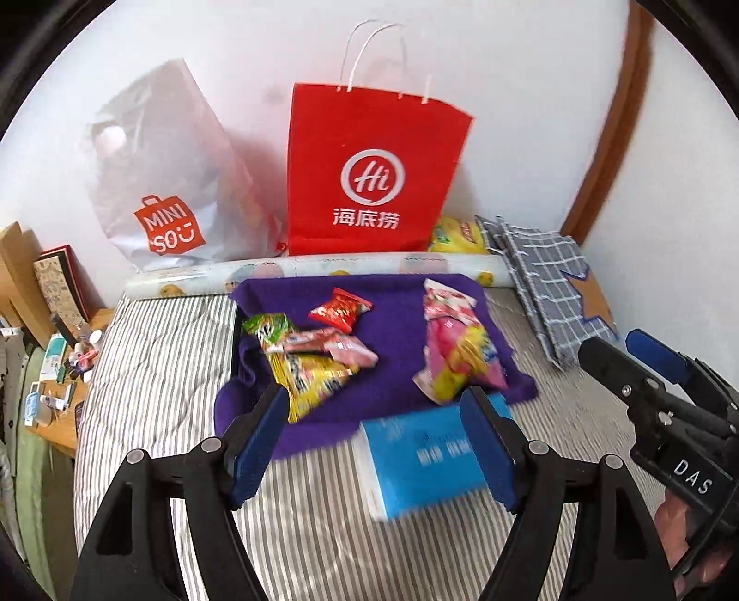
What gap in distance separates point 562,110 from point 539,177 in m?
0.181

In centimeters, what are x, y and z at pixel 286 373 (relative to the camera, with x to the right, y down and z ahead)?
(-8.9, 5.9, 27.1)

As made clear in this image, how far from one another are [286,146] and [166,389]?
0.400 meters

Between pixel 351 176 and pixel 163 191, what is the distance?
0.804 ft

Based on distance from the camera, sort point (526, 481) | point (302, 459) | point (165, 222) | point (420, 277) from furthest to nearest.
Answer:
point (420, 277) > point (165, 222) > point (302, 459) > point (526, 481)

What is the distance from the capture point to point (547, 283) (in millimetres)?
466

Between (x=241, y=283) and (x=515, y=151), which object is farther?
(x=515, y=151)

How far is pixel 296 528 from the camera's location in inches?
7.93

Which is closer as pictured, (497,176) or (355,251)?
(355,251)

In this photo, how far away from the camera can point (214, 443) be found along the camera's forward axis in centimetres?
7.1

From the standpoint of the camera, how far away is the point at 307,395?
26.5cm

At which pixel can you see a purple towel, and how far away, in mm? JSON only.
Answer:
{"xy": [397, 370], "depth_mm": 338}

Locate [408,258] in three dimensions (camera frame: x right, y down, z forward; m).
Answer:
(0.050, -0.084, 0.417)

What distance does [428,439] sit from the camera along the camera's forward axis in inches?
8.97

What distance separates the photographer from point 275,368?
27.1cm

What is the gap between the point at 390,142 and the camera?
313 mm

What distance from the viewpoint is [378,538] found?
0.207 m

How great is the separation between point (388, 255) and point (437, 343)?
16.4cm
